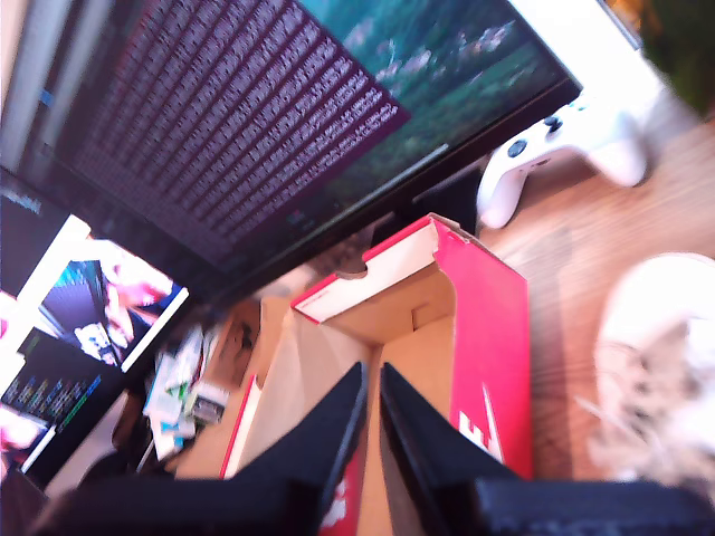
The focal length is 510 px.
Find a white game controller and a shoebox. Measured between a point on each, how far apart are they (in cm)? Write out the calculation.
White game controller: pixel (599, 134), depth ≈ 39.7 cm
Shoebox: pixel (438, 307), depth ≈ 47.0 cm
Offset in the image plane ≈ 18.1 cm
Depth offset = 47.0 - 39.7 = 7.3 cm
Total distance = √(offset in the image plane² + depth offset²) = √(18.1² + 7.3²) = 19.5 cm
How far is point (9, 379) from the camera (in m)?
0.93
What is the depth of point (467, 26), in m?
0.32
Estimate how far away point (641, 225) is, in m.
0.38
